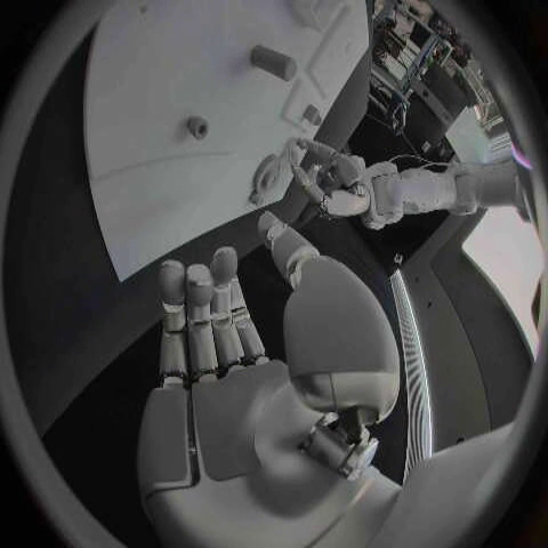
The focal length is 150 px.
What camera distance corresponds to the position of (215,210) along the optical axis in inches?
8.08

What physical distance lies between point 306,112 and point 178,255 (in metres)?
0.270

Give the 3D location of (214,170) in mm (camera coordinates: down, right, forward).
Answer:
(-93, -62, 152)

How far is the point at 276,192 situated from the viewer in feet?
1.128

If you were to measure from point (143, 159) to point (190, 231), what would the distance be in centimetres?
11.5

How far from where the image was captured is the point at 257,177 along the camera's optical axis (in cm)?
22.4

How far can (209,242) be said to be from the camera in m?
0.264

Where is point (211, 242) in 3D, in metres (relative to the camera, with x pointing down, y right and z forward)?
(-0.046, -0.106, 0.270)

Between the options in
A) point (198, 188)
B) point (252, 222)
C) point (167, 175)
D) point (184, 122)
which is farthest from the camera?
point (252, 222)

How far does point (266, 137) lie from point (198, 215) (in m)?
0.127

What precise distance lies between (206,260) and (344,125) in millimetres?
536

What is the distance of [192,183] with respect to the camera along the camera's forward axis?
138 millimetres

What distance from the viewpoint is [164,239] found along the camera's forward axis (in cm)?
15.5

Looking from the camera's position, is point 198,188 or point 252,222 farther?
point 252,222

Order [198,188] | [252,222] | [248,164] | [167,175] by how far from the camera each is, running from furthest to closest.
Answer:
[252,222], [248,164], [198,188], [167,175]

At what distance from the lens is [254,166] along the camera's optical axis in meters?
0.207

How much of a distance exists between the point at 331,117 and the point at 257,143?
0.898ft

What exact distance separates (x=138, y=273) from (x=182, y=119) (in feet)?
0.527

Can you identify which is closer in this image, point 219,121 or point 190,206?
point 219,121

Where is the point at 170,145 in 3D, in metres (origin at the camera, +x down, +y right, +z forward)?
(-0.078, -0.075, 0.088)

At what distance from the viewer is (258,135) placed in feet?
0.546

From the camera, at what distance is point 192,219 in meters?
0.177

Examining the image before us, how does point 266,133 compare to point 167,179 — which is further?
point 266,133
